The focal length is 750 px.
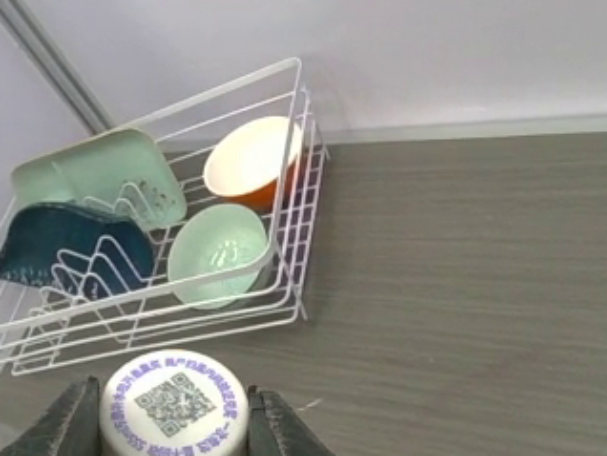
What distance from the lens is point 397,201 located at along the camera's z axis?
794 millimetres

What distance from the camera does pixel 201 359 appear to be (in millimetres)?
146

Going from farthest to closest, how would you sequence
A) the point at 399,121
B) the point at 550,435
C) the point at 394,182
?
the point at 399,121, the point at 394,182, the point at 550,435

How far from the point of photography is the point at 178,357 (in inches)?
5.71

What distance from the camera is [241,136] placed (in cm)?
85.0

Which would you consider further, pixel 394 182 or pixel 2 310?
pixel 2 310

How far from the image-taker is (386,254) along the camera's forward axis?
751mm

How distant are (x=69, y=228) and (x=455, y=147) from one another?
41.6 cm

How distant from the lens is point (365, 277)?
74.3 centimetres

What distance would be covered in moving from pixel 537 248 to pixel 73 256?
18.92 inches

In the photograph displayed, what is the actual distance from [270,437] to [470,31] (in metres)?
0.702

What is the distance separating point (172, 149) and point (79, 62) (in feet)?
0.632

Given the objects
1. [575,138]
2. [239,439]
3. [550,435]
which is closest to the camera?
[239,439]

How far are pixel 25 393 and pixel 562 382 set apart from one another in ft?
1.871

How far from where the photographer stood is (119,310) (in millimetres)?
831

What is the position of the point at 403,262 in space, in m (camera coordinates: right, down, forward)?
(0.094, 0.034, 0.738)

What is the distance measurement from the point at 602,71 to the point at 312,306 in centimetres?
34.0

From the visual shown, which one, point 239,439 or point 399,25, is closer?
point 239,439

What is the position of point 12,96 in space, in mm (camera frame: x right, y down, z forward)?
(-382, -175, 963)

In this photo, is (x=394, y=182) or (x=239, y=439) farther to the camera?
(x=394, y=182)

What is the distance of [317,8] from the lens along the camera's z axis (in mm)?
804

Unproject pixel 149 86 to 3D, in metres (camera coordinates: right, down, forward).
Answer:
(-0.204, -0.186, 0.998)

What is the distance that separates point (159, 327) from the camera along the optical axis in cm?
79.4
